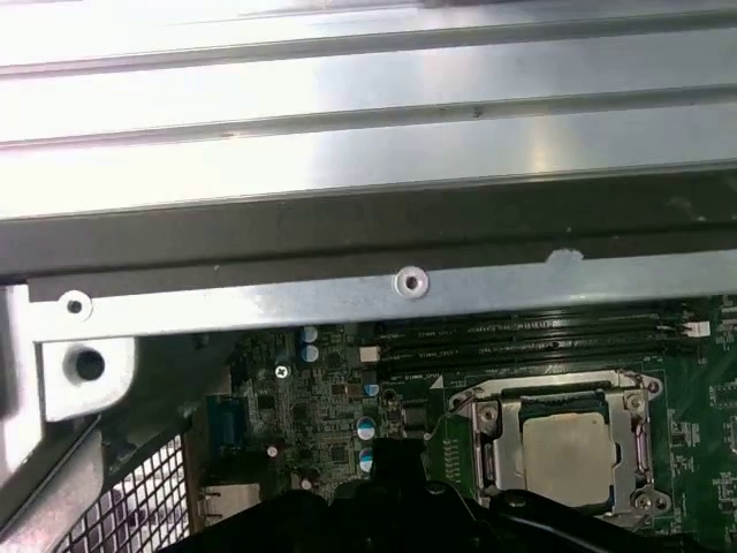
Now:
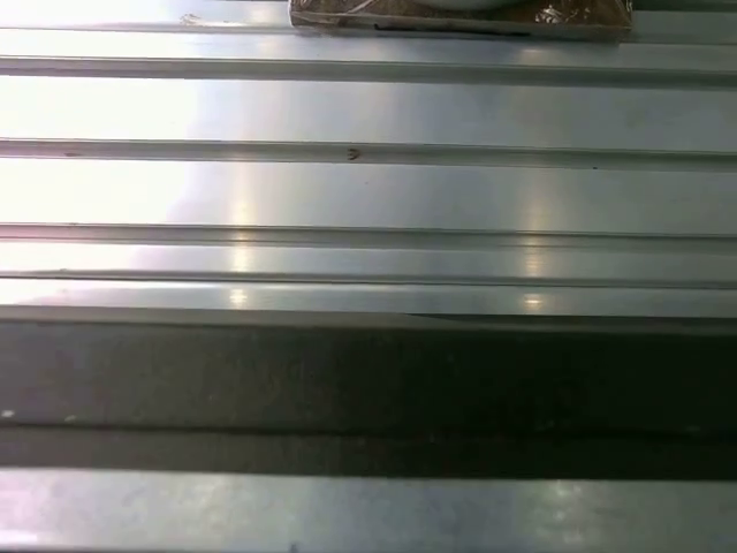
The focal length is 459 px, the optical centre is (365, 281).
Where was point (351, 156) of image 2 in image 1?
[476, 114]
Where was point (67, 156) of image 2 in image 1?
[221, 137]
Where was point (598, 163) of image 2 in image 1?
[692, 99]
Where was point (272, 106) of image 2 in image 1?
[403, 75]
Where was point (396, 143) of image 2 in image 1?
[515, 98]
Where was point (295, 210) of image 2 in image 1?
[431, 166]
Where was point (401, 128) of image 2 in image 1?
[518, 84]
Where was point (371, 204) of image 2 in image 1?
[497, 155]
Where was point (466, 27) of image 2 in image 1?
out of view
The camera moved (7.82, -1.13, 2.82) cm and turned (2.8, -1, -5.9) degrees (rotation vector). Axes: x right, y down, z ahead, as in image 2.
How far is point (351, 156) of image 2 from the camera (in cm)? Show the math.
In image 1: (476, 114)
Lens distortion: small
With the camera's turn undone = (476, 114) rotated by (-2.8, 1, 5.9) degrees = (498, 151)
Disparity in x = 498 - 351 = 147 px
Pixels from centre = 498 - 365 = 133 px
Depth = (focal length × move right - pixels from centre × move ahead) / disparity = (459 × 7.82 - 133 × 2.82) / 147 = (3589.38 - 375.06) / 147 = 3214.32 / 147 = 21.9 cm
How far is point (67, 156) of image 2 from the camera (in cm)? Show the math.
In image 1: (221, 137)
Lens distortion: small
With the camera's turn undone = (221, 137) rotated by (-2.8, 1, 5.9) degrees = (246, 149)
Disparity in x = 246 - 67 = 179 px
Pixels from centre = 246 - 365 = -119 px
Depth = (focal length × move right - pixels from centre × move ahead) / disparity = (459 × 7.82 - (-119) × 2.82) / 179 = (3589.38 - (-335.58)) / 179 = 3924.96 / 179 = 21.9 cm
